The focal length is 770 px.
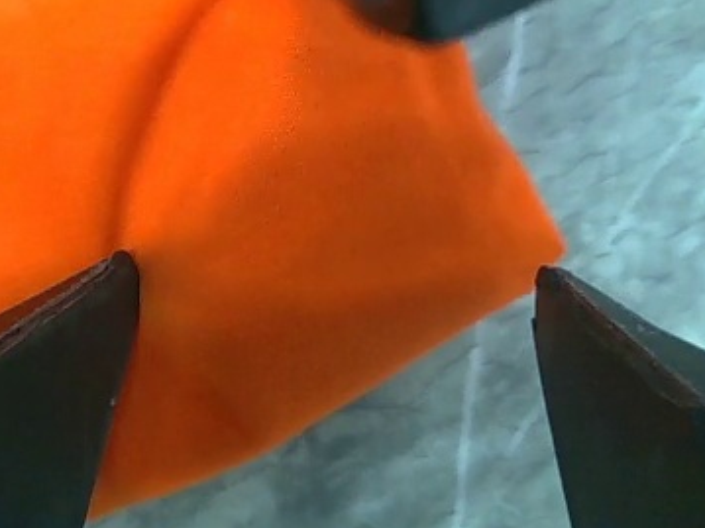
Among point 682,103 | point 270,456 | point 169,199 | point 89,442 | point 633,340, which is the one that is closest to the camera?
point 633,340

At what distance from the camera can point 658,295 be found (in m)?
0.206

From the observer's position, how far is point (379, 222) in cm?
15.9

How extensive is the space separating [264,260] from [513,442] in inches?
3.27

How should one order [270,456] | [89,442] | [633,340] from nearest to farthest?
[633,340] → [89,442] → [270,456]

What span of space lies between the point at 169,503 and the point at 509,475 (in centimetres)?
8.2

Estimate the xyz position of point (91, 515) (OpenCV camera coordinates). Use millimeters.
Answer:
(-51, 49, 157)

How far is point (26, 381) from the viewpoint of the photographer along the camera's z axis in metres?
0.105

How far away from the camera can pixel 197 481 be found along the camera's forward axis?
0.535 ft

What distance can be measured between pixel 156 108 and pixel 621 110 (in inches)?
4.73

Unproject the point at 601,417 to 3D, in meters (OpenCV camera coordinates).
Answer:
(0.035, 0.021, 0.109)

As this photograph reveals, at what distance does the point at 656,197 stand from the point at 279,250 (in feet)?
0.358

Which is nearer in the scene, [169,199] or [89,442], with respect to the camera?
[89,442]

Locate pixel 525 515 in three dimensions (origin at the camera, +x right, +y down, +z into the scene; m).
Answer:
(0.043, 0.062, 0.196)

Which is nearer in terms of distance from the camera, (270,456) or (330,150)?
(330,150)

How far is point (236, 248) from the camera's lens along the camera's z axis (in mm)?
153

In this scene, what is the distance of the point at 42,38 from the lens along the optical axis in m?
0.143

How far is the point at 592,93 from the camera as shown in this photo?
19.5cm

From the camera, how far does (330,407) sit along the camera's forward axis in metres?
0.166

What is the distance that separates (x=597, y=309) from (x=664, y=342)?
0.015m

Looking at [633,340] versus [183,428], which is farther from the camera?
[183,428]

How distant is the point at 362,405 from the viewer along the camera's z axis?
0.590 feet
